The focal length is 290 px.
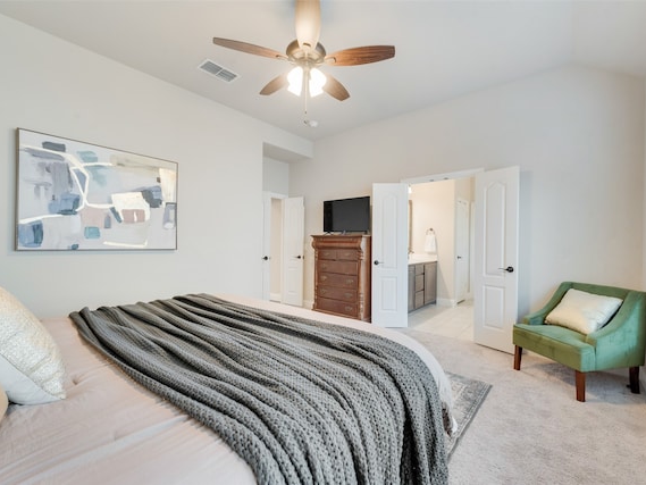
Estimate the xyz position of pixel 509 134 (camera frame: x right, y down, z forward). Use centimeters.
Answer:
(210, -121, 326)

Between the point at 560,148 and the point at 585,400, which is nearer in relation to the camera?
the point at 585,400

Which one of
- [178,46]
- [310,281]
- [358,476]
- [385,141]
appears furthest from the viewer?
[310,281]

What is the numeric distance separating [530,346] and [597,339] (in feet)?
1.52

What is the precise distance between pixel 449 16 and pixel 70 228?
3.64 m

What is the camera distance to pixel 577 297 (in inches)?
104

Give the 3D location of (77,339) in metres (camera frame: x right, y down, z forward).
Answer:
(-1.26, 0.50, 1.49)

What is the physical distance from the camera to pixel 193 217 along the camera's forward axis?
11.5 ft

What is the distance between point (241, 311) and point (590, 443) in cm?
223

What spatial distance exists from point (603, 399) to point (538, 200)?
1872 millimetres

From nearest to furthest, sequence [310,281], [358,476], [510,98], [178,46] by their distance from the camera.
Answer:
[358,476] < [178,46] < [510,98] < [310,281]

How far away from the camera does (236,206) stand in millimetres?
3946

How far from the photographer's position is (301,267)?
17.4 ft

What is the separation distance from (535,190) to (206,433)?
3.64 m

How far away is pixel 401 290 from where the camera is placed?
4.08 meters

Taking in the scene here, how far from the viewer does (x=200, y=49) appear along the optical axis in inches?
108

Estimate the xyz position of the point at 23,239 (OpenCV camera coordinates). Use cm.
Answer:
(-244, -3, 237)

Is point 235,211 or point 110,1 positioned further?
point 235,211

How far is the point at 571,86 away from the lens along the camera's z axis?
9.42 ft

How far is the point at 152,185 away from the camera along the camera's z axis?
3118 mm

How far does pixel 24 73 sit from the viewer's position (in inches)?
95.0

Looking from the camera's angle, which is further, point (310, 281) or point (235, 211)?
point (310, 281)

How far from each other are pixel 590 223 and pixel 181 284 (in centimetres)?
434
